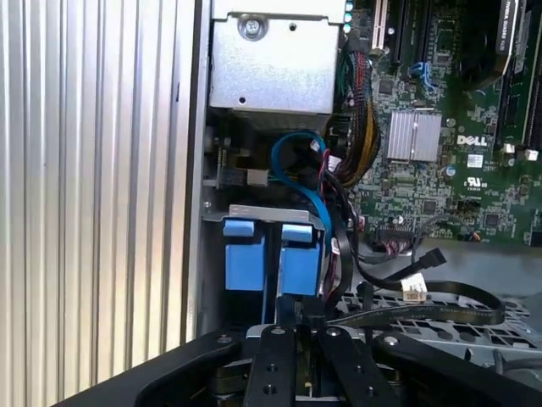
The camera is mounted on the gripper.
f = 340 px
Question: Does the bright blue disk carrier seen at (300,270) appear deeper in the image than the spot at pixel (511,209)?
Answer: no

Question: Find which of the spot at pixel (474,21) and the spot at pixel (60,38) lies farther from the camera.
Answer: spot at pixel (60,38)

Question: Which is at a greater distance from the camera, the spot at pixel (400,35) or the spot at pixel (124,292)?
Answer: spot at pixel (124,292)

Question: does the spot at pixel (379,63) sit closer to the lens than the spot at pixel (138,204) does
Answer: yes

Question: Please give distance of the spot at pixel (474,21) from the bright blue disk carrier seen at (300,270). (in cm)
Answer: 23.8

